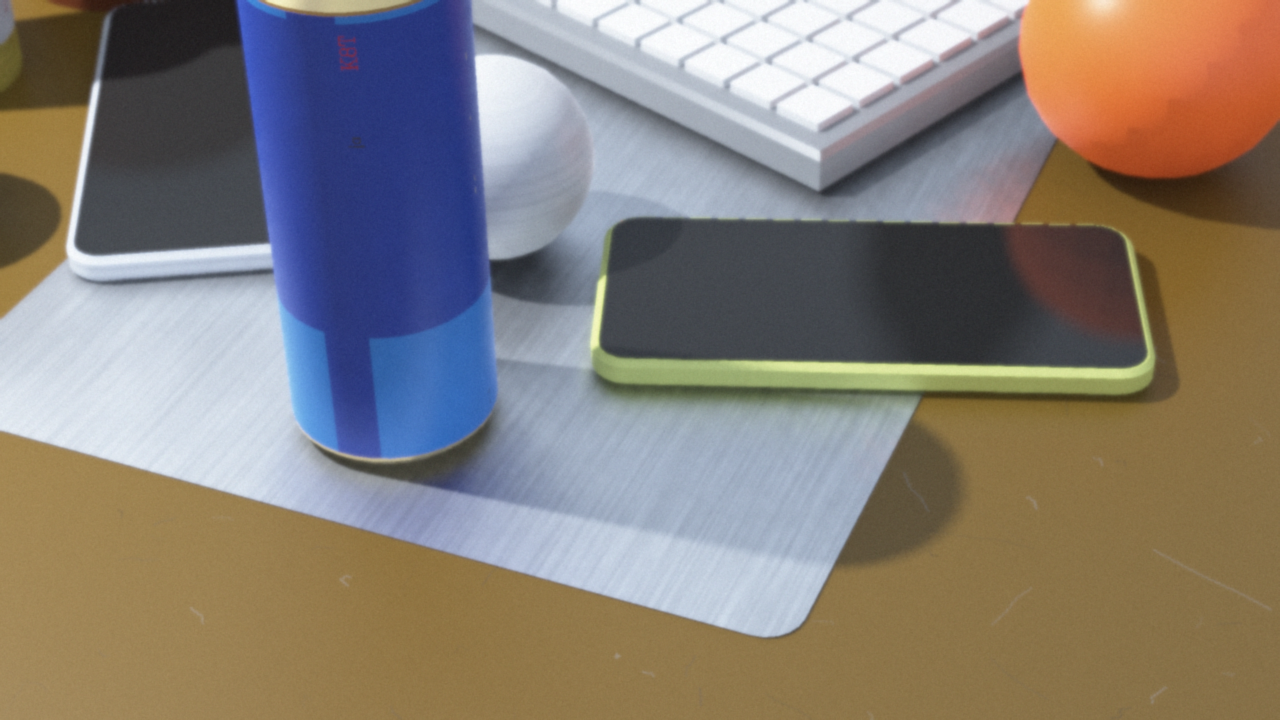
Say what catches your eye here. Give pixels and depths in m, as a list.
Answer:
- phone [170, 149]: 0.693 m

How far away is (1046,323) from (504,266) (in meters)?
0.153

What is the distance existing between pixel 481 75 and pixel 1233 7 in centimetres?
20.8

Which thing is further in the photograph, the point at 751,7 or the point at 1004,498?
the point at 751,7

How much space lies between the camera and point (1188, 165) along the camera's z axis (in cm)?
66.1

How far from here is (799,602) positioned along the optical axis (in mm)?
541

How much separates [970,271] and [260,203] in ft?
0.669

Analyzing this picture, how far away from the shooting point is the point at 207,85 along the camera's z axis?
72.4cm

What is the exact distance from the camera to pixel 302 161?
1.739ft

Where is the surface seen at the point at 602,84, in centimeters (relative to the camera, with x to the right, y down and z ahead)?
(-1.2, -8.7, 73.2)

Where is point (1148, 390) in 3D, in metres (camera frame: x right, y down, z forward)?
(0.133, 0.008, 0.605)

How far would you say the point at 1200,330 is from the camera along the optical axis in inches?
24.64

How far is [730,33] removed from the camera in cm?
72.9

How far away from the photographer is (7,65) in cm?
74.0

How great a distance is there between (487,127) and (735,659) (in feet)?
0.564

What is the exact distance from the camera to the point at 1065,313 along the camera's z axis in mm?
618

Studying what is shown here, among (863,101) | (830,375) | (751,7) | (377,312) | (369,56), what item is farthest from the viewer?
(751,7)

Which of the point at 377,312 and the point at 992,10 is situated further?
the point at 992,10
